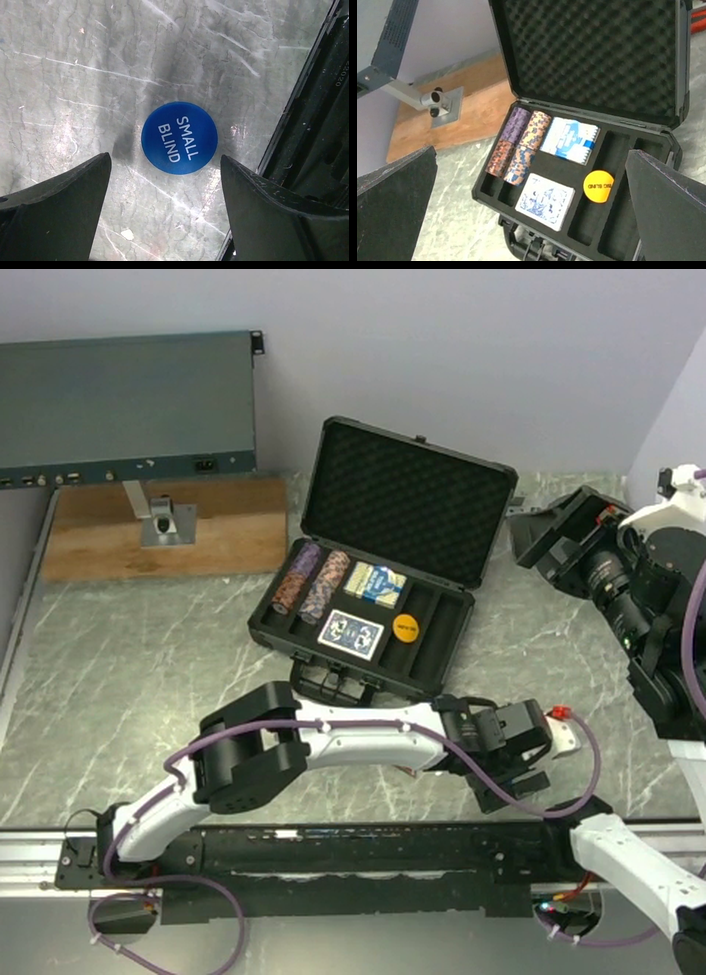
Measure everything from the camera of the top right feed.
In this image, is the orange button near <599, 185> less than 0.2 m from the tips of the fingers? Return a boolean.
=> False
